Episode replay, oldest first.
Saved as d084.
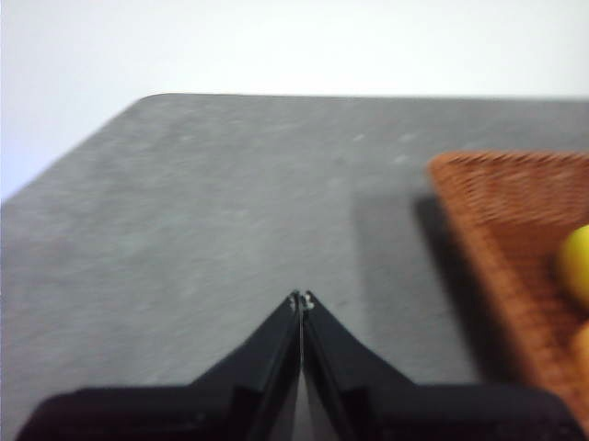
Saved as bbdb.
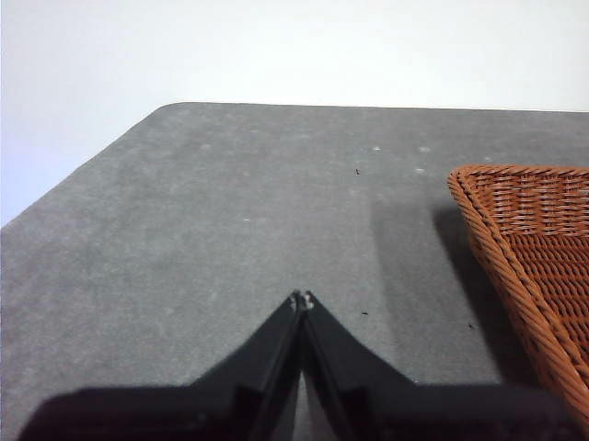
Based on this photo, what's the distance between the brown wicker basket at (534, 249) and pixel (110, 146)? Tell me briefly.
My estimate is 0.526 m.
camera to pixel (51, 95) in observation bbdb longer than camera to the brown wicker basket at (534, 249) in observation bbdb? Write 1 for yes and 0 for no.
1
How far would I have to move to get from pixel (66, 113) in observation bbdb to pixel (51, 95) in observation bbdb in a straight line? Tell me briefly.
Around 0.038 m, point to point.
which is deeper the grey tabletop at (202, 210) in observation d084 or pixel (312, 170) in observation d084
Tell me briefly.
My answer is pixel (312, 170) in observation d084.
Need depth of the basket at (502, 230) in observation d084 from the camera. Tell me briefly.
0.369 m, roughly.
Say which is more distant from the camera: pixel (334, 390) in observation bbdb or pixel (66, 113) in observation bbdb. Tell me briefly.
It would be pixel (66, 113) in observation bbdb.
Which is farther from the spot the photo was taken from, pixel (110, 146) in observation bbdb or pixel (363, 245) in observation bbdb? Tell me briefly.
Pixel (110, 146) in observation bbdb is deeper.
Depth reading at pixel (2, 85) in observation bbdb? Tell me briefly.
I'd say 0.738 m.
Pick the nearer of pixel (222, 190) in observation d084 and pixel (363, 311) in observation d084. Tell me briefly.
It looks like pixel (363, 311) in observation d084 is nearer.
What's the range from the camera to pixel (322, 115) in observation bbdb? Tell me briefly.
0.705 m or so.
